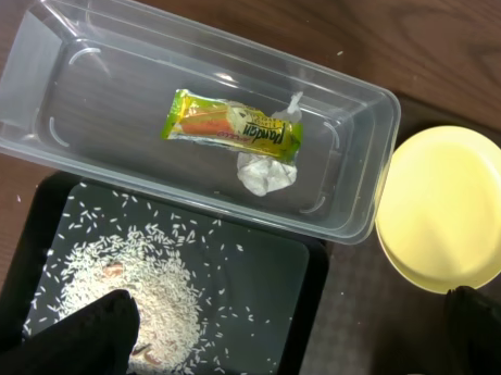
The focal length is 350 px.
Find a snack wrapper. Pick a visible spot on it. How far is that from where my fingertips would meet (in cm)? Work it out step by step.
Where the fingertips would meet: at (284, 307), depth ≈ 9.5 cm
Snack wrapper: at (216, 122), depth ≈ 34.0 cm
Ahead = object depth - fingertip depth = 34.0 - 9.5 = 24.5 cm
Right of the fingertips ≈ -6.8 cm
Down from the fingertips ≈ -9.2 cm
Distance = √(ahead² + right² + down²) = √(24.5² + (-6.8)² + (-9.2)²) = 27.0 cm
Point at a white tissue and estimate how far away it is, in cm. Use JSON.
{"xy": [265, 175], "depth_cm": 34.2}
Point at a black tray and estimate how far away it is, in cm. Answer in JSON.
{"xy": [270, 277], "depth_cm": 37.5}
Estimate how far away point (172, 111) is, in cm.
35.2
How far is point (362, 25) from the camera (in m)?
0.408
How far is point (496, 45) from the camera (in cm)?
43.9
